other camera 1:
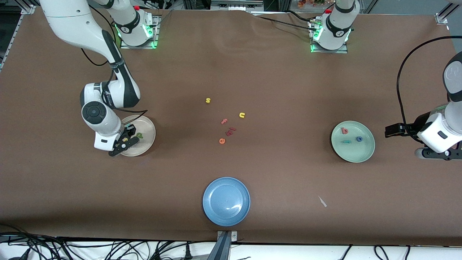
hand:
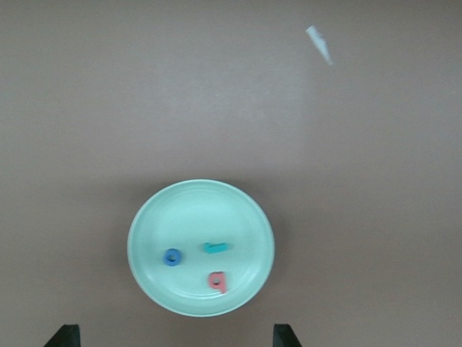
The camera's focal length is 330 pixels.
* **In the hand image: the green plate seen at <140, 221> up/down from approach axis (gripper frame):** up by 1.9 centimeters
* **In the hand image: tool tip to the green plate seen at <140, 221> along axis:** 28.4 centimeters
